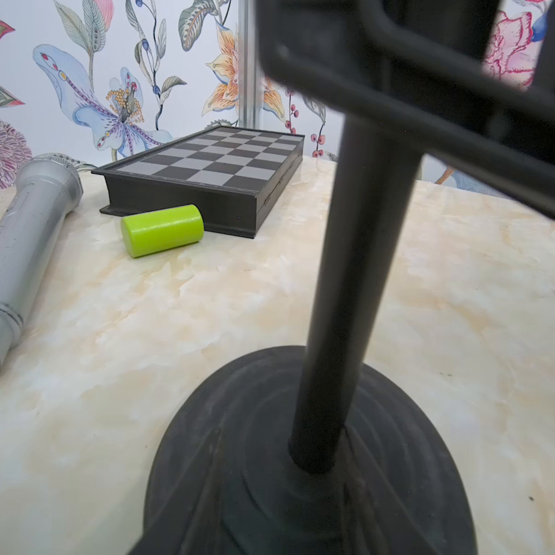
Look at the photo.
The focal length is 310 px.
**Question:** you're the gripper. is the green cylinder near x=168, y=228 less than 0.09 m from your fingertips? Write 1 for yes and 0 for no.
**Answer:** 0

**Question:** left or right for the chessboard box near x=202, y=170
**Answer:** Left, that's it.

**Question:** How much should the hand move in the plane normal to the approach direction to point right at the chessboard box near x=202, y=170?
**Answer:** Go 8.1 cm left and 3.1 cm up.

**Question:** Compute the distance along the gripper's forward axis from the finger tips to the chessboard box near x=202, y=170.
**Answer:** Close to 26.0 cm.

